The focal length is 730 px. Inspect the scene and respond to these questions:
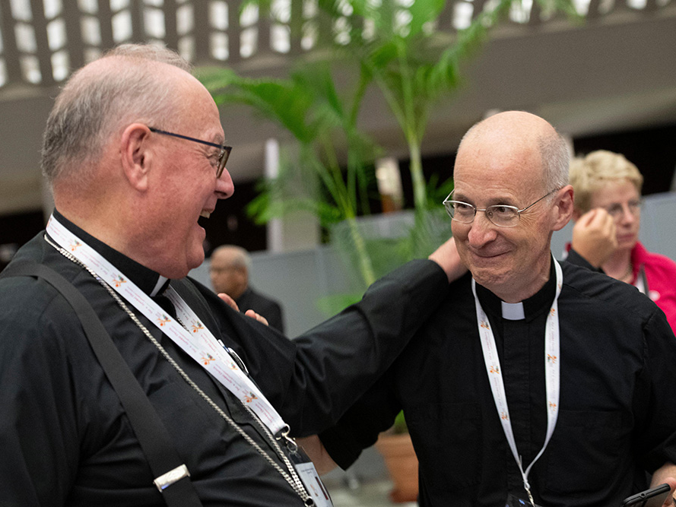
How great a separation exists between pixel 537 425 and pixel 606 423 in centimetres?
15

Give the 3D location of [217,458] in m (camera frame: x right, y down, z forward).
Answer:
(-0.21, 0.35, 1.24)

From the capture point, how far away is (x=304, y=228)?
35.2 ft

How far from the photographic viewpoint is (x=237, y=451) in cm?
128

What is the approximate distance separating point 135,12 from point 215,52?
1201 mm

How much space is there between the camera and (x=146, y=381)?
1.23m

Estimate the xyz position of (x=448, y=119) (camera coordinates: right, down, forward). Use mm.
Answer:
(1719, -2087, 11338)

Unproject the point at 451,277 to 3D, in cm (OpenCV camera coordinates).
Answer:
(29, 6, 185)

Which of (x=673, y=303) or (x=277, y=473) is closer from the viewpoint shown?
(x=277, y=473)

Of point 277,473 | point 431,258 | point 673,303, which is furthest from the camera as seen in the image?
point 673,303

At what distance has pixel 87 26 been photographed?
970 cm

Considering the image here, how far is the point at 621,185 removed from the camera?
280cm

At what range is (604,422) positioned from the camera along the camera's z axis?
1.61 metres

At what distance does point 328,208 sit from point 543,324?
464 cm

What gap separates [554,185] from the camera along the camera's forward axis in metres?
1.65

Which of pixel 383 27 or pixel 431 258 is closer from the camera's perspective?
pixel 431 258

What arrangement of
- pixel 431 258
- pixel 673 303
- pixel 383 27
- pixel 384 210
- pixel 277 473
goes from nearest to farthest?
pixel 277 473, pixel 431 258, pixel 673 303, pixel 383 27, pixel 384 210

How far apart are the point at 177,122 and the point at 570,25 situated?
10.2 metres

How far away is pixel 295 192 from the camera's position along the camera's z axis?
7.42m

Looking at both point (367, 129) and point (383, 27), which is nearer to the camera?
point (383, 27)

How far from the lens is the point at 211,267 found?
597 cm

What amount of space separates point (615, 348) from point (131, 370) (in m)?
1.06

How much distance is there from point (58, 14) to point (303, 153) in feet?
17.0
